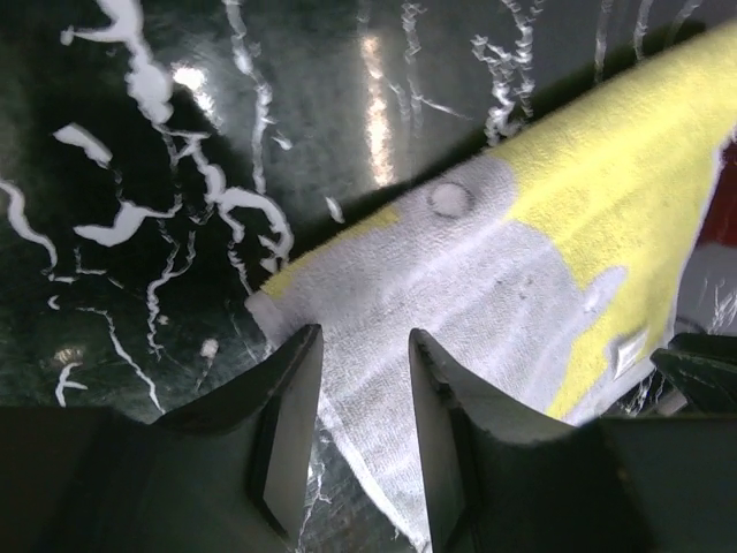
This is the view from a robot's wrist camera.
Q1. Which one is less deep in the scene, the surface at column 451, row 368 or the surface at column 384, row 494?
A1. the surface at column 451, row 368

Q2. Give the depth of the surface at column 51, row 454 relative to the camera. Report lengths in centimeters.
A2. approximately 3.2 centimeters

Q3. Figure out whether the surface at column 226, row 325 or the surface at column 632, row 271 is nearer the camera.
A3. the surface at column 226, row 325

